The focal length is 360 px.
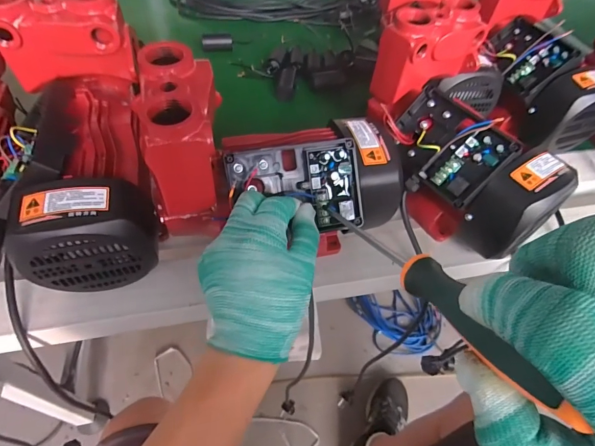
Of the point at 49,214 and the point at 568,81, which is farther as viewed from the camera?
the point at 568,81

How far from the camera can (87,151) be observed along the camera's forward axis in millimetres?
343

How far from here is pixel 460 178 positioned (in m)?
0.372

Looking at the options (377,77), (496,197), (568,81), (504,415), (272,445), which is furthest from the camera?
(272,445)

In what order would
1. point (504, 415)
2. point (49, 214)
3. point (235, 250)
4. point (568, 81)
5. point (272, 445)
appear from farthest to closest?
point (272, 445), point (568, 81), point (49, 214), point (235, 250), point (504, 415)

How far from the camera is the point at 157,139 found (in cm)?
24.5

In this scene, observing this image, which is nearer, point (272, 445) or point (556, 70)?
point (556, 70)

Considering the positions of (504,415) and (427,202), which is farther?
(427,202)

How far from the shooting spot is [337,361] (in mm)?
1060

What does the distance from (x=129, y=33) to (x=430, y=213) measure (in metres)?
0.400

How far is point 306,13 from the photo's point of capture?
2.534 ft

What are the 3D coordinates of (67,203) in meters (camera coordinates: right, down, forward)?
(-0.190, -0.016, 0.295)

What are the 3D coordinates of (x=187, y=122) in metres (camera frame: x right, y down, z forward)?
(-0.078, -0.071, 0.251)

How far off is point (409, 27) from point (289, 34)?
36.4 cm

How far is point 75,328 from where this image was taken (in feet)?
1.244

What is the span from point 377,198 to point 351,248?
0.285ft

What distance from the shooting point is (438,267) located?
201 mm

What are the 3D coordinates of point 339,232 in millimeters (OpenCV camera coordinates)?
(51, 12, 432)

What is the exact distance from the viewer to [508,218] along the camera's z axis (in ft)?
1.190

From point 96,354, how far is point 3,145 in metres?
0.876

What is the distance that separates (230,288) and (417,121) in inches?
11.82

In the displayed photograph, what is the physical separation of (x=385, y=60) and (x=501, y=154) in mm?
158

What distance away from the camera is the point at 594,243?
0.113 m
